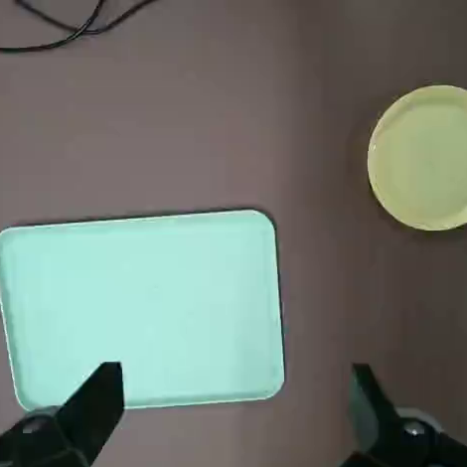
Robot, how far forward along the gripper's pointing direction is the green tray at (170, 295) from your fingertips? 36.9 centimeters
Which way is the green tray from the fingertips, left or right, and how far? left by 12.0 centimeters
